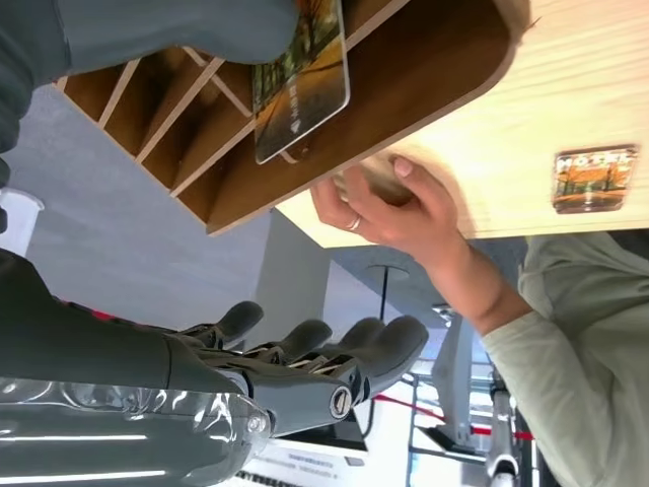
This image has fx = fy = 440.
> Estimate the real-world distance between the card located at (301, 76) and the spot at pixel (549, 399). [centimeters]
49.9 cm
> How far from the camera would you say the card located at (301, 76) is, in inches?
6.1 in
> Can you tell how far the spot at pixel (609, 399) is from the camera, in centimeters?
50.8 cm
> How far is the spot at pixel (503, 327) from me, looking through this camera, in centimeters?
51.2 cm
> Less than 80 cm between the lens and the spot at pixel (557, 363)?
yes
